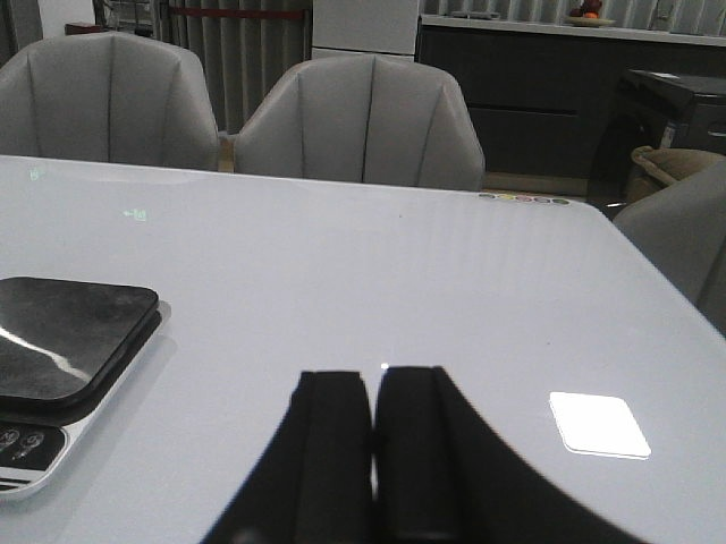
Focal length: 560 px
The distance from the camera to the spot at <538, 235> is 72.7 centimetres.
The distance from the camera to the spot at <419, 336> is 49.1 centimetres.
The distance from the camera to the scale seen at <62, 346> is 37.8 centimetres.
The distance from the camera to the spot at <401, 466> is 8.8 centimetres.
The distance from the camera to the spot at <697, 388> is 44.9 centimetres.
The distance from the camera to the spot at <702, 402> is 43.2 centimetres.
